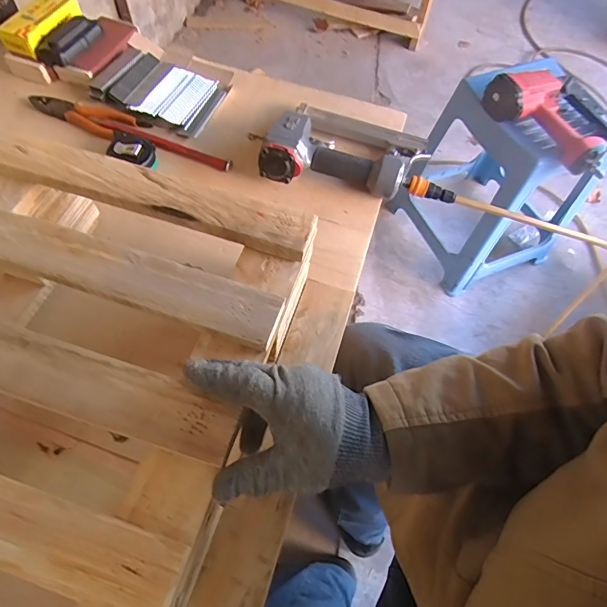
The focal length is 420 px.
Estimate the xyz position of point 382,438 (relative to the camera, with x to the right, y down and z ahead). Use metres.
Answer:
(0.059, 0.100, 0.315)

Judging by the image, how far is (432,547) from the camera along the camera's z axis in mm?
390

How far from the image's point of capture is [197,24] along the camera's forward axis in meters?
1.608

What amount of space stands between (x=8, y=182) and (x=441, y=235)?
3.791ft

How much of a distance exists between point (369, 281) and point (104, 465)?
917 millimetres

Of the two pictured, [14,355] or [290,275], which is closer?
[14,355]

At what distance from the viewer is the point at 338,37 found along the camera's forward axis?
1614 mm

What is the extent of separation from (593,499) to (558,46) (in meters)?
1.913

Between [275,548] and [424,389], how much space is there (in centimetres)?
20.2

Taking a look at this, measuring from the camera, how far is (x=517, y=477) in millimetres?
331

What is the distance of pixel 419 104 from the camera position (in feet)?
4.855

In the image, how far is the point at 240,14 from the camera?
64.60 inches

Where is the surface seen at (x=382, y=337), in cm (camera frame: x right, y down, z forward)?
(11.8, 5.1, 63.5)

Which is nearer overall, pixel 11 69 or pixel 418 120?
pixel 11 69

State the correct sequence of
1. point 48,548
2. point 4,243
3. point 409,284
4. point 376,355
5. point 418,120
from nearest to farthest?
point 48,548 < point 4,243 < point 376,355 < point 409,284 < point 418,120

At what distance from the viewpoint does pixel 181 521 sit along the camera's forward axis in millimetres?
302

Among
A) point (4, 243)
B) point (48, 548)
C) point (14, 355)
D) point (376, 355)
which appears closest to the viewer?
point (48, 548)

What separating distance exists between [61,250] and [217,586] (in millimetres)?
326

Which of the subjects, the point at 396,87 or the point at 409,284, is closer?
the point at 409,284

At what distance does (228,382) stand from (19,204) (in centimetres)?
30.7

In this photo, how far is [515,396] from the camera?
0.318m

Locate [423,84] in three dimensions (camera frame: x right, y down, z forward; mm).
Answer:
(437, -800, 1549)

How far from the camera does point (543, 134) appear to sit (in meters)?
0.885
